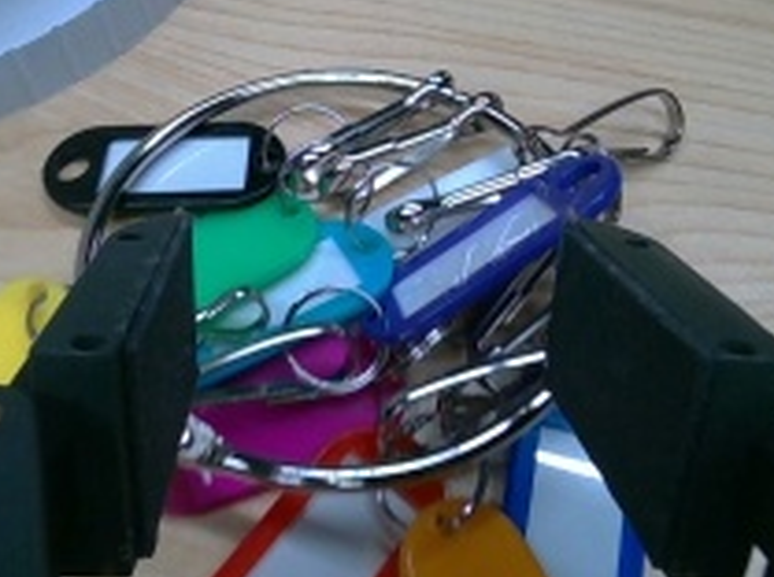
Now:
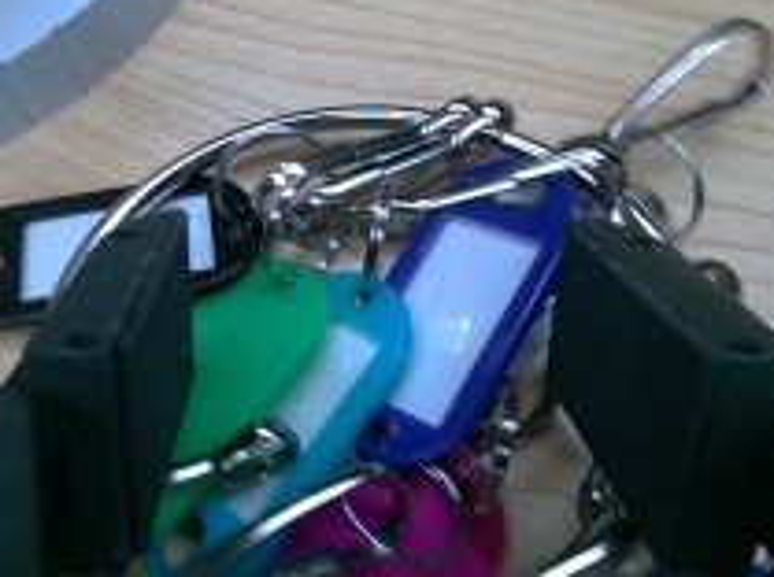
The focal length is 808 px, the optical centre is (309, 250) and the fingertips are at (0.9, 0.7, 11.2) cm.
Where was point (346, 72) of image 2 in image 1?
[317, 39]
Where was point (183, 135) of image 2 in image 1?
[195, 88]
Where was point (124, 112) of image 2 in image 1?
[147, 72]
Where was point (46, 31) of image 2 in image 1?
[88, 4]
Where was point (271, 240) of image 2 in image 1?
[287, 180]
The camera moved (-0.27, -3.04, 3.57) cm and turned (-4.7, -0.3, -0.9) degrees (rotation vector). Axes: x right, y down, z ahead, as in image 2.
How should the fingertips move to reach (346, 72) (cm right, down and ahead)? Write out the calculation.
Match in image 1: (317, 39)
Lens distortion: small
Without the rotation = (317, 39) rotated by (4.7, 0.3, 0.9) degrees = (325, -33)
Parallax in y = -33 − 72 = -105 px
Pixels from centre = -33 − 250 = -283 px
Depth = (focal length × move down − pixels from centre × move ahead) ÷ parallax = (808 × (-3.04) − (-283) × 3.57) ÷ (-105) = (-2456.32 − (-1010.31)) ÷ (-105) = -1446.01 ÷ (-105) = 13.8 cm
Right of the camera = (x − centre x) × depth ÷ focal length = (346 − 309) × 13.8 ÷ 808 = 0.6 cm
Down from the camera = (y − centre y) × depth ÷ focal length = (72 − 250) × 13.8 ÷ 808 = -3.0 cm
Offset = (right, down, depth) − fingertips = (0.6, -3.0, 13.8) − (0.9, 0.7, 11.2) = (-0.3, -3.7, 2.6) cm
Between the fingers? no
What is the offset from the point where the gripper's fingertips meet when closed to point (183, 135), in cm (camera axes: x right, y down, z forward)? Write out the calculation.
Match in image 1: (195, 88)
Lens distortion: small
Without the rotation = (195, 88) rotated by (4.7, 0.3, 0.9) degrees = (200, 16)
Parallax in y = 16 − 135 = -119 px
Pixels from centre = 16 − 250 = -234 px
Depth = (focal length × move down − pixels from centre × move ahead) ÷ parallax = (808 × (-3.04) − (-234) × 3.57) ÷ (-119) = (-2456.32 − (-835.38)) ÷ (-119) = -1620.94 ÷ (-119) = 13.6 cm
Right of the camera = (x − centre x) × depth ÷ focal length = (183 − 309) × 13.6 ÷ 808 = -2.1 cm
Down from the camera = (y − centre y) × depth ÷ focal length = (135 − 250) × 13.6 ÷ 808 = -1.9 cm
Offset = (right, down, depth) − fingertips = (-2.1, -1.9, 13.6) − (0.9, 0.7, 11.2) = (-3.0, -2.6, 2.4) cm
Between the fingers? no
